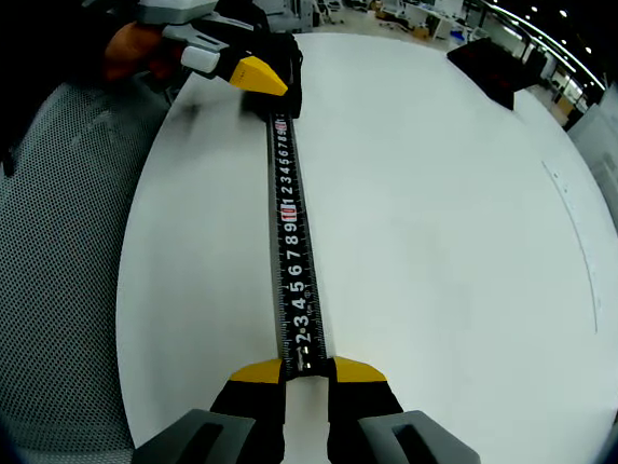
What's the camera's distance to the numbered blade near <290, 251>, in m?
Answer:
Somewhere near 0.130 m.
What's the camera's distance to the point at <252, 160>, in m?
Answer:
Somewhere near 0.188 m.
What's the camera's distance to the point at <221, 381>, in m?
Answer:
Somewhere near 0.113 m.
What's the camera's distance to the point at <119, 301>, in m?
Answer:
Somewhere near 0.131 m.
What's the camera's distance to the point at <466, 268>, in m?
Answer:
Somewhere near 0.147 m.
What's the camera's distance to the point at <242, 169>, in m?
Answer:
Somewhere near 0.184 m.
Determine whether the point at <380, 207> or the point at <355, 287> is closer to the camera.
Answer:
The point at <355, 287> is the nearer one.
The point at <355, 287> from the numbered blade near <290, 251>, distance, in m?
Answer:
~0.048 m
